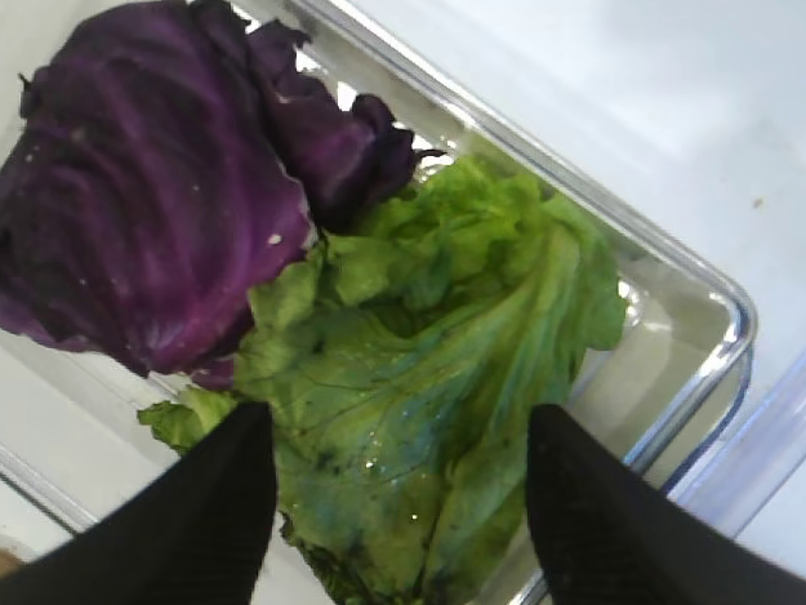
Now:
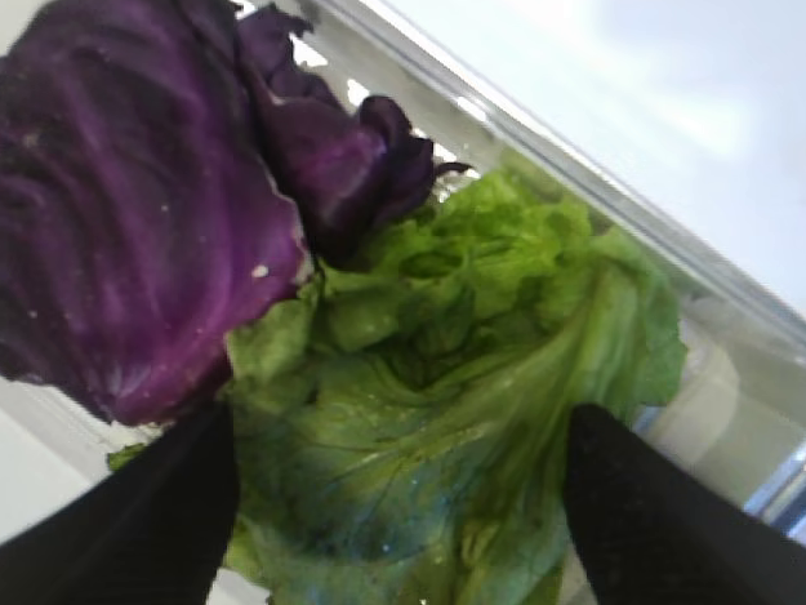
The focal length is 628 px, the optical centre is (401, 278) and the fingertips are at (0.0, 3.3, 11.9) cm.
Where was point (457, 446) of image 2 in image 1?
[439, 382]
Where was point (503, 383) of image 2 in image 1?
[475, 330]
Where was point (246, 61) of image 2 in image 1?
[256, 67]
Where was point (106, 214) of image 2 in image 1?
[145, 195]
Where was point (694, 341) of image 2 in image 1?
[634, 296]
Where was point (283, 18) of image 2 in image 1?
[286, 31]
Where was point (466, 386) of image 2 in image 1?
[445, 333]
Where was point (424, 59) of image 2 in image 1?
[405, 63]
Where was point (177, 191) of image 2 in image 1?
[205, 174]
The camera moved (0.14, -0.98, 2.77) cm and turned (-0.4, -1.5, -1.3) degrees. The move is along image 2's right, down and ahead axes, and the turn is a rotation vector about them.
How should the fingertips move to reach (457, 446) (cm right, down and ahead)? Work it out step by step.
In image 1: (439, 382)
Lens distortion: small
Corrected for the turn = (439, 382) rotated by (0.4, 1.5, 1.3) degrees = (453, 379)
Parallax in y = 379 - 446 = -67 px
Pixels from centre = 379 - 278 = 101 px
Depth = (focal length * move down - pixels from centre * move ahead) / parallax = (628 * (-0.98) - 101 * 2.77) / (-67) = (-615.44 - 279.77) / (-67) = -895.21 / (-67) = 13.4 cm
Right of the camera = (x - centre x) * depth / focal length = (457 - 401) * 13.4 / 628 = 1.2 cm
Down from the camera = (y - centre y) * depth / focal length = (446 - 278) * 13.4 / 628 = 3.6 cm
Offset = (right, down, depth) - fingertips = (1.2, 3.6, 13.4) - (0.0, 3.3, 11.9) = (1.2, 0.3, 1.5) cm
Between the fingers? maybe
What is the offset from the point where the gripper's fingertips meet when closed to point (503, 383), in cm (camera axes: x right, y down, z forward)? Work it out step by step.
In image 1: (475, 330)
Lens distortion: small
Corrected for the turn = (475, 330) rotated by (0.4, 1.5, 1.3) degrees = (491, 328)
Parallax in y = 328 - 383 = -55 px
Pixels from centre = 328 - 278 = 50 px
Depth = (focal length * move down - pixels from centre * move ahead) / parallax = (628 * (-0.98) - 50 * 2.77) / (-55) = (-615.44 - 138.5) / (-55) = -753.94 / (-55) = 13.7 cm
Right of the camera = (x - centre x) * depth / focal length = (503 - 401) * 13.7 / 628 = 2.2 cm
Down from the camera = (y - centre y) * depth / focal length = (383 - 278) * 13.7 / 628 = 2.3 cm
Offset = (right, down, depth) - fingertips = (2.2, 2.3, 13.7) - (0.0, 3.3, 11.9) = (2.2, -1.0, 1.8) cm
Between the fingers? no
